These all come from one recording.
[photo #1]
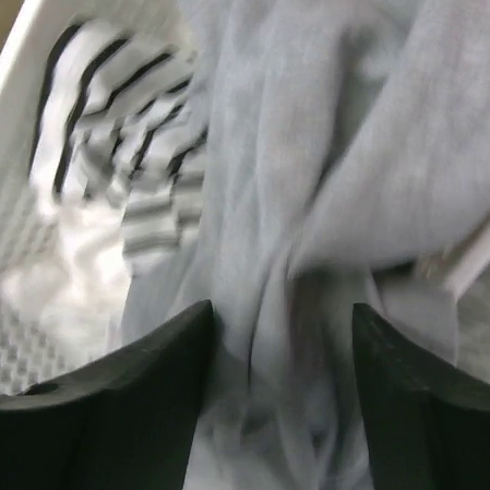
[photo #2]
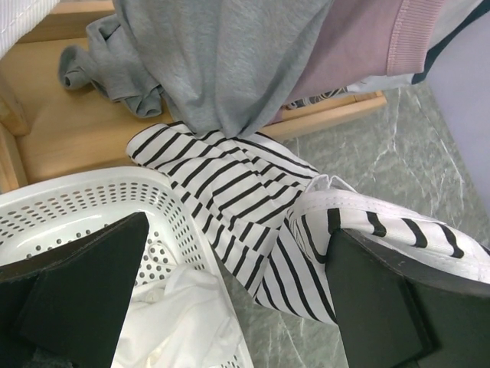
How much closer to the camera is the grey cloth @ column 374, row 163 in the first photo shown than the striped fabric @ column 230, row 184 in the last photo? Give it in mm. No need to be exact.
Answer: 241 mm.
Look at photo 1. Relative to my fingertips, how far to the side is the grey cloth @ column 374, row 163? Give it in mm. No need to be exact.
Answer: 27 mm right.
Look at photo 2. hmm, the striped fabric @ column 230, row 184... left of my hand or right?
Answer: Left.
